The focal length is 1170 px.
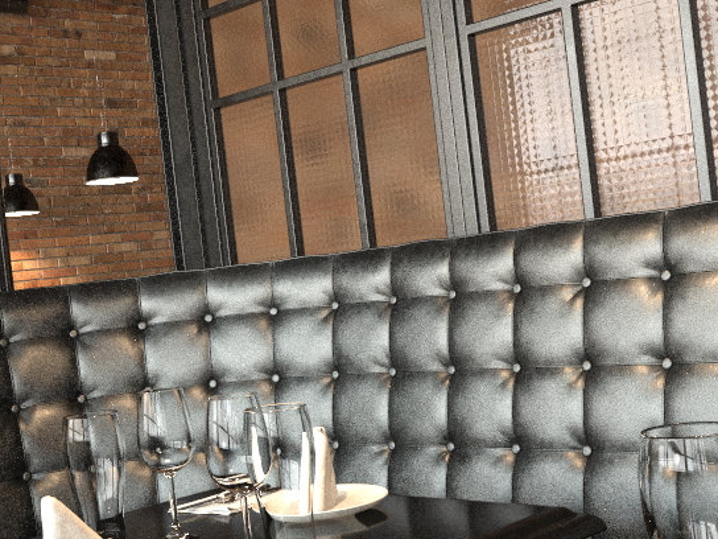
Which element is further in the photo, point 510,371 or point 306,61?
point 306,61

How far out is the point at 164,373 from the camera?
120 inches

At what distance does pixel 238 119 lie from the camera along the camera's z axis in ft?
12.6

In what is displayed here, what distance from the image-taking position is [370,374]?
9.33 ft

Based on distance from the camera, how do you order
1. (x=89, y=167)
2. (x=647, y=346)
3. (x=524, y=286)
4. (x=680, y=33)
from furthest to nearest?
(x=89, y=167) → (x=680, y=33) → (x=524, y=286) → (x=647, y=346)

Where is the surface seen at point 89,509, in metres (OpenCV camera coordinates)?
(-0.45, 0.40, 1.91)

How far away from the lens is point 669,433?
1.18 meters

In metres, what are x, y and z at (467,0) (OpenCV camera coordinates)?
(0.29, -0.72, 3.19)

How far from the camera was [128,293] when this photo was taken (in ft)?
10.1

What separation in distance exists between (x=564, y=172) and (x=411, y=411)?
2.50ft

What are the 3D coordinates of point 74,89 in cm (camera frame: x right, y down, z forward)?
(-208, -132, 849)

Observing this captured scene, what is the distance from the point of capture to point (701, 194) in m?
2.76

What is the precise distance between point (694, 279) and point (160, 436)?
110 cm

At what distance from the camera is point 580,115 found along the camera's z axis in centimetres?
296

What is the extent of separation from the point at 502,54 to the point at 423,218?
52 centimetres

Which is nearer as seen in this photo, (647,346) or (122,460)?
(122,460)

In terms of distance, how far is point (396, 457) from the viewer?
2.76 metres

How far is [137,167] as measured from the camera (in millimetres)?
8847

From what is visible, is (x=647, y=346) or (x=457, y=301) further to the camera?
(x=457, y=301)

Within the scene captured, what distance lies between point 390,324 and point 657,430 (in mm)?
1660

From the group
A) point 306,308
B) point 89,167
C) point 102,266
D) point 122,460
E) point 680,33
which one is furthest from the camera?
point 102,266

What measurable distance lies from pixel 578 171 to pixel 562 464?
866mm

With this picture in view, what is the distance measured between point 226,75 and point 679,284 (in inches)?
79.0
